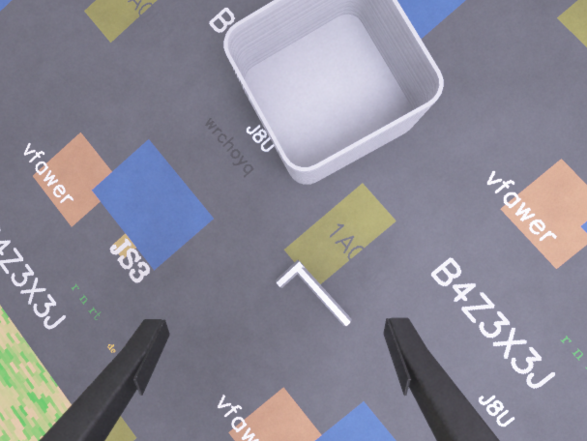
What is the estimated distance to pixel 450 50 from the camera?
21.9 cm

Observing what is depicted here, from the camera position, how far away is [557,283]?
0.680 ft

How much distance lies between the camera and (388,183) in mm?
218

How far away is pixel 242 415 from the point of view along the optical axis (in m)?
0.22

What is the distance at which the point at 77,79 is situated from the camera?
0.24 metres

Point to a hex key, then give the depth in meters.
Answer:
[315, 289], 0.212 meters

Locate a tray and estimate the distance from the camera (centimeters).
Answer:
(332, 75), 22.2 centimeters

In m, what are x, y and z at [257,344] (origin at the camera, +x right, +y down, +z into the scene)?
(-0.027, 0.093, 0.220)

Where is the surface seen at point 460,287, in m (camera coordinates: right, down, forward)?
(0.118, 0.048, 0.211)

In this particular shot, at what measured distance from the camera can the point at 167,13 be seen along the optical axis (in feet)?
0.78

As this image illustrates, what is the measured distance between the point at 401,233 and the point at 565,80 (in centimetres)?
15.6

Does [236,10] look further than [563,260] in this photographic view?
Yes

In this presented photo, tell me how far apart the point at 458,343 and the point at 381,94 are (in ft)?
0.61

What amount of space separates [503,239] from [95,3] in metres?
0.37

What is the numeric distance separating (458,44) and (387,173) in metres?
0.11

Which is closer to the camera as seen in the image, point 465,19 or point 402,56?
point 402,56

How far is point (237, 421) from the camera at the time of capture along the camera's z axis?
218mm

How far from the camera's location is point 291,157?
22.1cm
